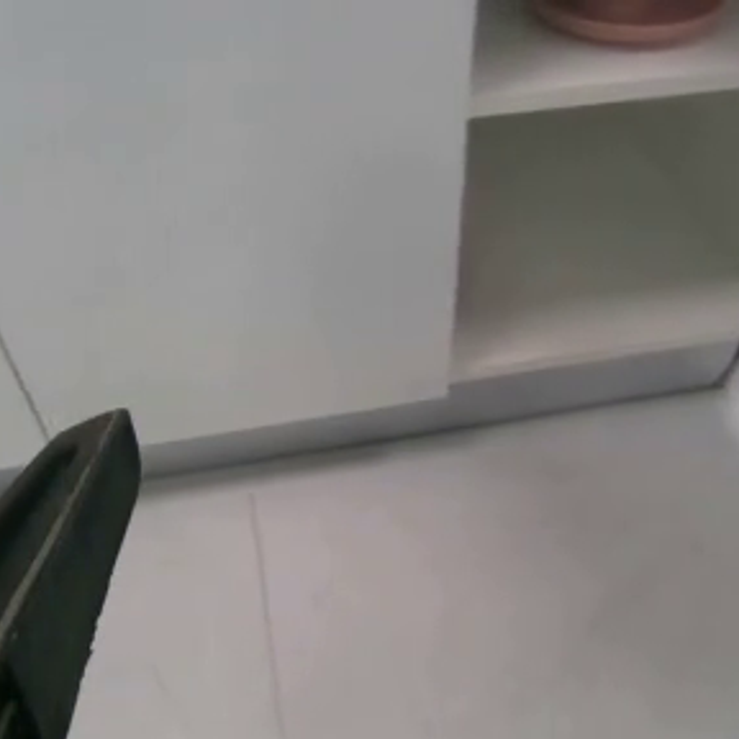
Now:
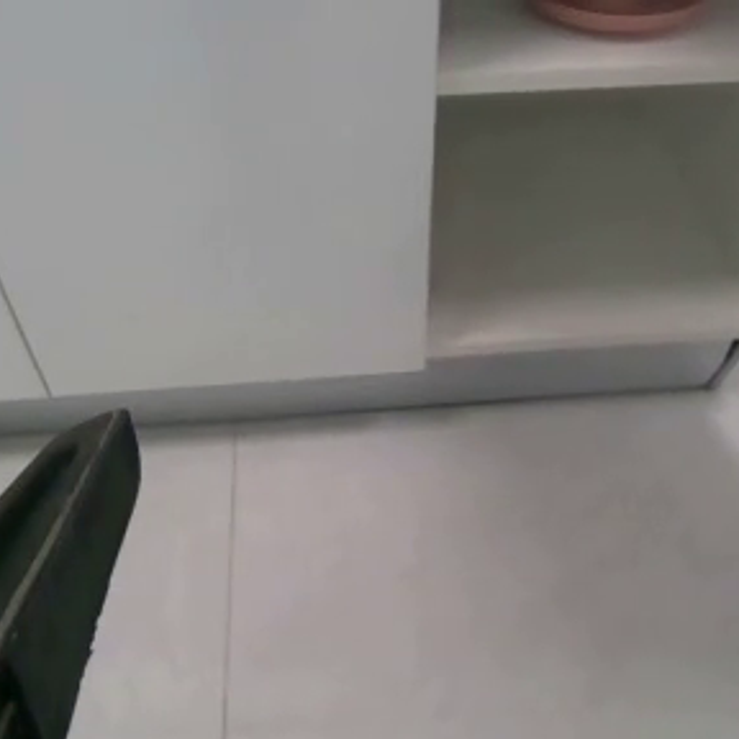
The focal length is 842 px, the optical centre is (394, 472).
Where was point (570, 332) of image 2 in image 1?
[589, 345]
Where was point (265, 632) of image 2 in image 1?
[315, 686]
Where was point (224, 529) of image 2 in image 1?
[254, 580]
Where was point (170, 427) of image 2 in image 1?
[187, 474]
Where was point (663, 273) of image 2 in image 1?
[668, 277]
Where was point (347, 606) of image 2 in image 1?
[396, 649]
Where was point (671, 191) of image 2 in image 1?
[660, 192]
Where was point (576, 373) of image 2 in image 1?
[590, 384]
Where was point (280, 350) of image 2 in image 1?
[301, 389]
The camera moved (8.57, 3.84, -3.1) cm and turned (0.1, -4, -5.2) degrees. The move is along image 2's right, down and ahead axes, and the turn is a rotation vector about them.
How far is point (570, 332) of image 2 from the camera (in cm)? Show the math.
Match in image 1: (589, 345)
Lens distortion: small
Without the rotation = (589, 345) rotated by (-0.1, 4, 5.2) degrees = (663, 365)
Disparity in x = 663 − 570 = 93 px
Pixels from centre = 663 − 394 = 269 px
Depth = (focal length × move right − pixels from centre × move ahead) ÷ disparity = (842 × 8.57 − 269 × (-3.1)) ÷ 93 = (7215.94 − (-833.9)) ÷ 93 = 8049.84 ÷ 93 = 86.6 cm
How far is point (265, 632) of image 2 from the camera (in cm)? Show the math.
Match in image 1: (315, 686)
Lens distortion: small
Without the rotation = (315, 686) rotated by (-0.1, 4, 5.2) degrees = (355, 681)
Disparity in x = 355 − 265 = 90 px
Pixels from centre = 355 − 394 = -39 px
Depth = (focal length × move right − pixels from centre × move ahead) ÷ disparity = (842 × 8.57 − (-39) × (-3.1)) ÷ 90 = (7215.94 − 120.9) ÷ 90 = 7095.04 ÷ 90 = 78.8 cm
